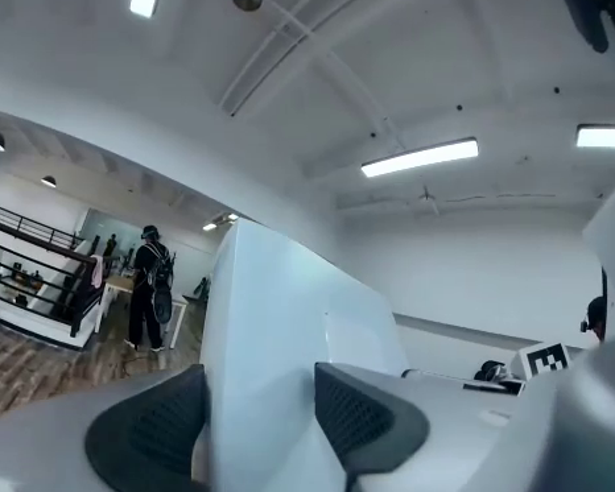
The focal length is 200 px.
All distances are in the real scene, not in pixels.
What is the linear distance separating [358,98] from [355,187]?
182.7 centimetres

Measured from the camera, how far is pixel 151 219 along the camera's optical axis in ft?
15.936

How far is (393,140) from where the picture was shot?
7.926ft

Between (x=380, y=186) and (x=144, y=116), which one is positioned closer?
(x=144, y=116)

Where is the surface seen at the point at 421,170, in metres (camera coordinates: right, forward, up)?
(1.658, 2.745, 1.087)

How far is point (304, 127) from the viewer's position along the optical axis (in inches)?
106.88

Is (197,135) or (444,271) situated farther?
(444,271)

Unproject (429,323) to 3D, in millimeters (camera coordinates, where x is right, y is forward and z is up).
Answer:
(1853, 2705, -1089)

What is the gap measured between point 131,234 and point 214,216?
316.6 cm

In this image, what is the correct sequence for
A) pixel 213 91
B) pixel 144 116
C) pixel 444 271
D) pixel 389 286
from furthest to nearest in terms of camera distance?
pixel 389 286 > pixel 444 271 > pixel 213 91 > pixel 144 116

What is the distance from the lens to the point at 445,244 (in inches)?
116.23

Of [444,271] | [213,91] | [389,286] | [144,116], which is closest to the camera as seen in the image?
[144,116]

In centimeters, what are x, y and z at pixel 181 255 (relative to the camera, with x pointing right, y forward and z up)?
(-381.0, 526.4, -21.5)

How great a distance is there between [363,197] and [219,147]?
8.615ft

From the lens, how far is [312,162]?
11.160 feet

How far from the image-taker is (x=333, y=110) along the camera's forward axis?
2.367 meters

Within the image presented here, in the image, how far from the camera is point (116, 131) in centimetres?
144.6

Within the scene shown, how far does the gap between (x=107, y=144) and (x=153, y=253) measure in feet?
4.695

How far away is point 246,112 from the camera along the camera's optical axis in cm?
245.7

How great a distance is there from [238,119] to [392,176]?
244.5 cm

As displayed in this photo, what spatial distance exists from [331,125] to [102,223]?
7.173 meters

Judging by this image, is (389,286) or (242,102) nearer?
(242,102)

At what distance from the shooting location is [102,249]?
14.309 ft
